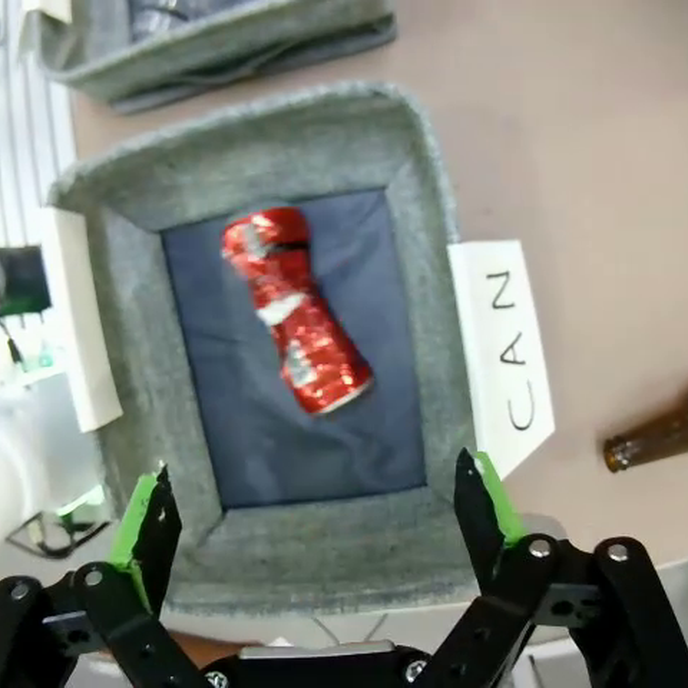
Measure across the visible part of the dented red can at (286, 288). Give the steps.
True size ≈ 13.7 cm
Edges: (253, 213), (338, 406)
Size in pixels = sqrt((338 - 253)^2 + (406 - 213)^2) = 211 px
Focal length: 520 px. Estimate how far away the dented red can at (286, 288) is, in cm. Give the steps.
Depth = focal length * true size / size in pixels = 520 * 13.7 / 211 = 33.8 cm
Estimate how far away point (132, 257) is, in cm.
34.7
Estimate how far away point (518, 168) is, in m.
0.321
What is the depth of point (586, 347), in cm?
33.3
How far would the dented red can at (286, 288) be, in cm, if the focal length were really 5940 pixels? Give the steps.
Depth = focal length * true size / size in pixels = 5940 * 13.7 / 211 = 385.7 cm
